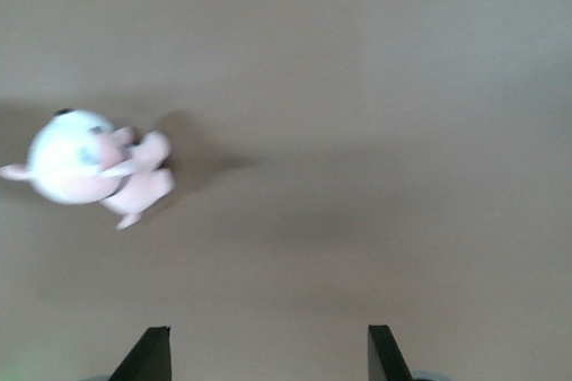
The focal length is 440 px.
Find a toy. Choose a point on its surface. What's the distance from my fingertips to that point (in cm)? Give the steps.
Where the fingertips would meet: at (268, 340), depth ≈ 16.4 cm
Toy: at (82, 162), depth ≈ 49.2 cm
Forward = object depth - fingertip depth = 49.2 - 16.4 = 32.8 cm
Right of the fingertips ≈ -23.2 cm
Down from the fingertips ≈ -8.2 cm
Total distance = √(forward² + right² + down²) = √(32.8² + (-23.2)² + (-8.2)²) = 41.0 cm
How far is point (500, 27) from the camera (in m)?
0.485
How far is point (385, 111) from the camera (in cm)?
53.9
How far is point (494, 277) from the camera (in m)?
0.544
